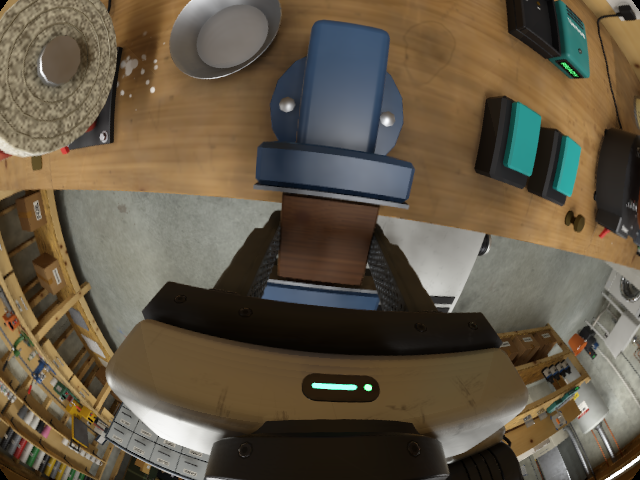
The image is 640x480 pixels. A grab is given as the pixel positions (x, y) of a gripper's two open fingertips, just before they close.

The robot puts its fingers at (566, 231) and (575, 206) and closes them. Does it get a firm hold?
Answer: Yes

